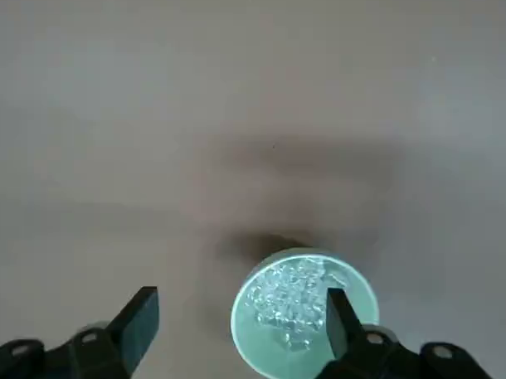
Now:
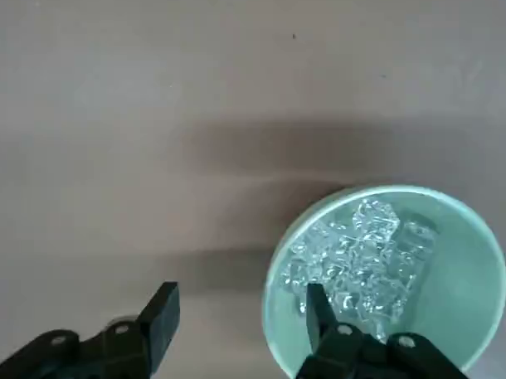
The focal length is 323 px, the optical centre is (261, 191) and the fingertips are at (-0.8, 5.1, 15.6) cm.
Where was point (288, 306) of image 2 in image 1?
[249, 317]
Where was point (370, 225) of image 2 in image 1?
[307, 270]
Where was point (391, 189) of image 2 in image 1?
[323, 257]
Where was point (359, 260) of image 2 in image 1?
[299, 294]
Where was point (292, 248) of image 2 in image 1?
[256, 279]
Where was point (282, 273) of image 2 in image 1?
[247, 294]
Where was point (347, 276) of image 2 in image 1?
[290, 300]
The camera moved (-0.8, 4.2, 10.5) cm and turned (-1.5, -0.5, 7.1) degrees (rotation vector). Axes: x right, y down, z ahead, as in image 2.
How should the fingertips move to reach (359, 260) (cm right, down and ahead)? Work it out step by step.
Match in image 1: (299, 294)
Lens distortion: small
Corrected for the turn = (299, 294) rotated by (1.5, 0.5, -7.1) degrees = (313, 279)
Parallax in x = 313 − 359 = -46 px
Pixels from centre = 313 − 261 = 52 px
Depth = (focal length × move right − pixels from centre × move ahead) / parallax = (323 × (-0.8) − 52 × 10.5) / (-46) = (-258.4 − 546) / (-46) = -804.4 / (-46) = 17.5 cm
Right of the camera = (x − centre x) × depth / focal length = (359 − 261) × 17.5 / 323 = 5.3 cm
Down from the camera = (y − centre y) × depth / focal length = (260 − 191) × 17.5 / 323 = 3.7 cm
From the fingertips = (right, down, depth) − fingertips = (5.3, 3.7, 17.5) − (-0.8, 5.1, 15.6) = (6.1, -1.4, 1.9) cm
Is that point where the fingertips would close? no
